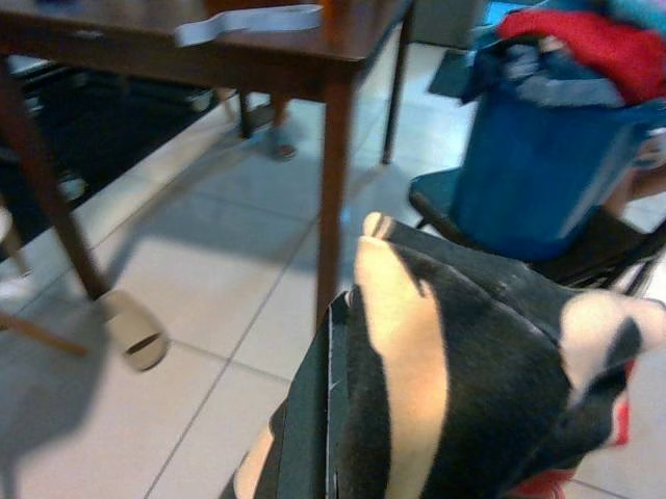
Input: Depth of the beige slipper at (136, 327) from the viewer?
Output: Approx. 1.105 m
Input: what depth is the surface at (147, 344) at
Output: Approx. 1.081 m
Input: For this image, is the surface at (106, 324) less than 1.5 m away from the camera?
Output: Yep
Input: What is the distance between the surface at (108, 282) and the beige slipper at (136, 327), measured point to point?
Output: Approx. 0.274 m
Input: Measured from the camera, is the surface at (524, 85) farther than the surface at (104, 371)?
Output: Nope
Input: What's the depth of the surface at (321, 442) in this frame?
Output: Approx. 0.068 m
